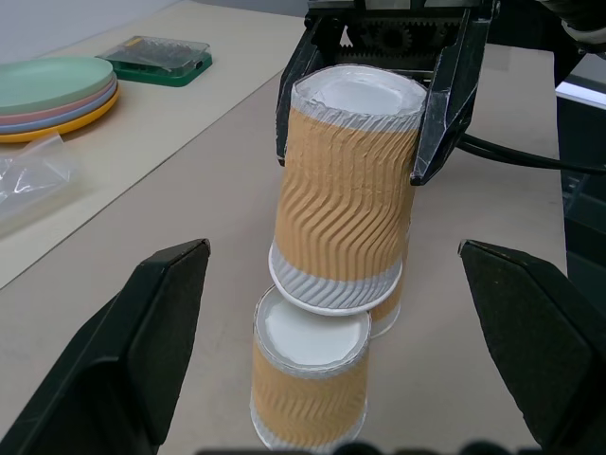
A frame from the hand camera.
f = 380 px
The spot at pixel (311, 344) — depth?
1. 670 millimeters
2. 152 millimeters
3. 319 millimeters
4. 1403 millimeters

2. 152 millimeters

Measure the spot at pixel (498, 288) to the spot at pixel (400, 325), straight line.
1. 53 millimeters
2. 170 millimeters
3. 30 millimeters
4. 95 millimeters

2. 170 millimeters

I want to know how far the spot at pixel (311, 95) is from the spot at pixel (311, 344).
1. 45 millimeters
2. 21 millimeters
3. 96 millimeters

3. 96 millimeters

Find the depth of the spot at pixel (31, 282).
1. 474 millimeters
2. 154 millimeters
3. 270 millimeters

3. 270 millimeters

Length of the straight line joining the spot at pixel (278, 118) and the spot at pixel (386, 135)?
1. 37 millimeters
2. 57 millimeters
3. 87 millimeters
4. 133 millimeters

2. 57 millimeters

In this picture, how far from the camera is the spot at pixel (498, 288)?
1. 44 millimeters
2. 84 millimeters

2. 84 millimeters

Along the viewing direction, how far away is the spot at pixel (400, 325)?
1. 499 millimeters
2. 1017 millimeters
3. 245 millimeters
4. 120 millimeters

3. 245 millimeters

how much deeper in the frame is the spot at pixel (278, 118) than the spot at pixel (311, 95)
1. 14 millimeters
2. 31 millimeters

2. 31 millimeters

